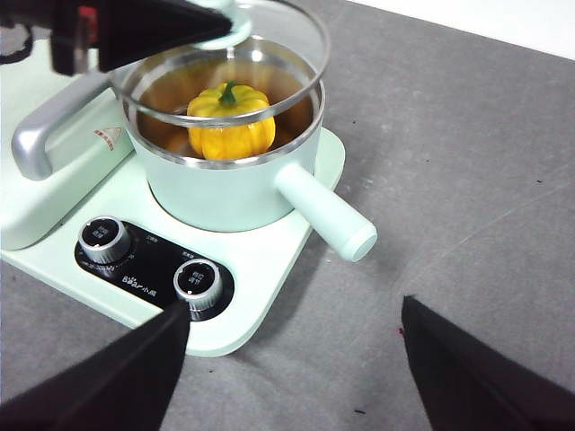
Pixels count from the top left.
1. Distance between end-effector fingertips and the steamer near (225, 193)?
about 7.4 in
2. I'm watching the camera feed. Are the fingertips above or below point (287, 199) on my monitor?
below
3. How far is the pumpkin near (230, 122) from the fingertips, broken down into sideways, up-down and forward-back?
1.8 in to the left, then 1.1 in up, then 7.3 in forward
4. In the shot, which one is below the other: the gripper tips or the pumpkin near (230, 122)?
the gripper tips
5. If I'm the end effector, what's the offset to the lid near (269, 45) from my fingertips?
0.8 in to the left, then 3.2 in up, then 10.6 in forward
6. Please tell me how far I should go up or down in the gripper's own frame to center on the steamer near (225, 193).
0.9 in down
